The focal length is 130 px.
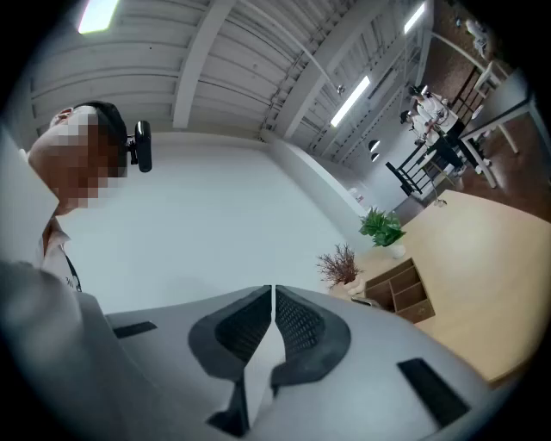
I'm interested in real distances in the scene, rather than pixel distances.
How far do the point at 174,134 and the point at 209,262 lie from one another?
1.231m

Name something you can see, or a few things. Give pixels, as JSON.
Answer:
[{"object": "box", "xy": [401, 293]}]

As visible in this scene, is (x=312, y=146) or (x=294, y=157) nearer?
(x=294, y=157)

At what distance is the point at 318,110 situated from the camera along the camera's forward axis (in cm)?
219.8

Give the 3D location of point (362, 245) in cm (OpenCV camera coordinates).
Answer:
(103.9, 28.8, 134.7)

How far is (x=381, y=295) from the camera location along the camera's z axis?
0.332 metres

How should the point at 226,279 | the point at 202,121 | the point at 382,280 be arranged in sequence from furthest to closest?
the point at 202,121
the point at 226,279
the point at 382,280

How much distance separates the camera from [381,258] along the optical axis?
643 mm

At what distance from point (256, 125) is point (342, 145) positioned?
3.736m

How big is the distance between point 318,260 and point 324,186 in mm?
969

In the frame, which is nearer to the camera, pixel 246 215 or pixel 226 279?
pixel 226 279

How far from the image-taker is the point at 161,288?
0.407 m

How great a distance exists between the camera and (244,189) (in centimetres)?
109.1

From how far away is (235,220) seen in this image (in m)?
0.834

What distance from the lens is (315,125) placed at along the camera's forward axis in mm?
2563

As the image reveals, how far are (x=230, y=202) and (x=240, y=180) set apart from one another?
0.334 m

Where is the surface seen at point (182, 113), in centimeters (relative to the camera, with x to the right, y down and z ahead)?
(-87.8, -104.0, 87.8)

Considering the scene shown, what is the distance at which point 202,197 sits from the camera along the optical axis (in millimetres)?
816
